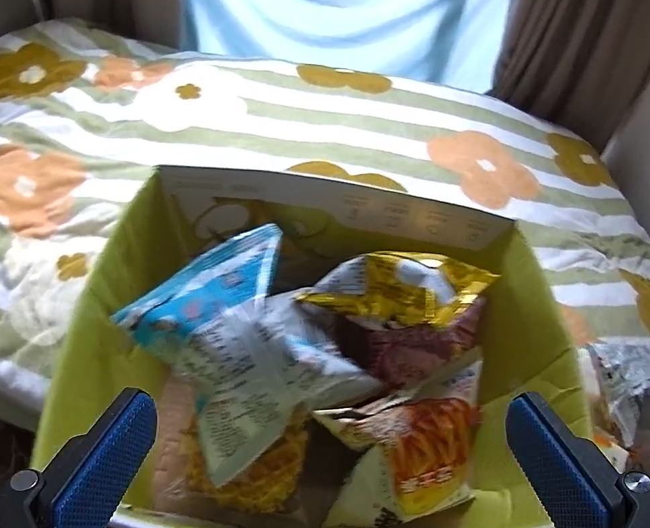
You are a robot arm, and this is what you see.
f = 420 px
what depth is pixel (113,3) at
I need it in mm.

Around 1098 millimetres.

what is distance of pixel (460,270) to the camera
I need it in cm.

Around 25.8 centimetres.

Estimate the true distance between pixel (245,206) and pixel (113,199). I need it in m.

Around 0.485 metres.

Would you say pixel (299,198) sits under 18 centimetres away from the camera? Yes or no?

No.

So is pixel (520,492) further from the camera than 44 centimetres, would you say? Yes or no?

No.

